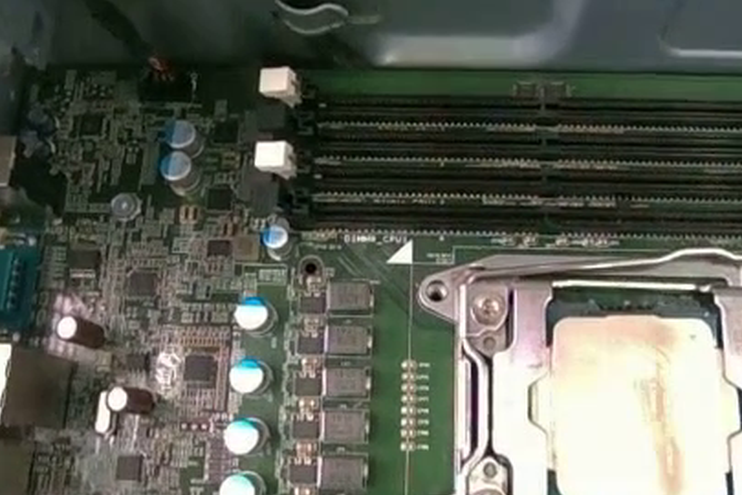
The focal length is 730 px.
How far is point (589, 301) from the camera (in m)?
0.18
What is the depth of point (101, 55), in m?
0.20
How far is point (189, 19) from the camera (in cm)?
18.0
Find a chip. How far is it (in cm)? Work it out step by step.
Pixel: (350, 296)
Endpoints: (327, 296), (372, 296)
Apparent span = 372 − 327 = 45 px
Physical span ≈ 1.1 cm
Distance = focal length × physical span ÷ apparent span = 730 × 1.1 ÷ 45 = 17.8 cm
